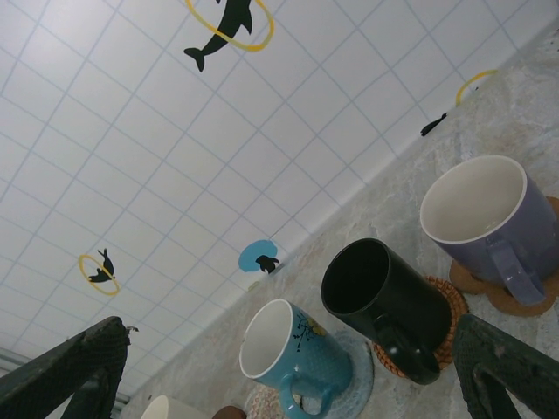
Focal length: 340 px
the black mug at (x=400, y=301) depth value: 0.284 m
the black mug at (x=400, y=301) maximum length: 0.121 m
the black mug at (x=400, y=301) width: 0.073 m
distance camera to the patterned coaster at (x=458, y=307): 0.321 m
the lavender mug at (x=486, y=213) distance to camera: 0.323 m
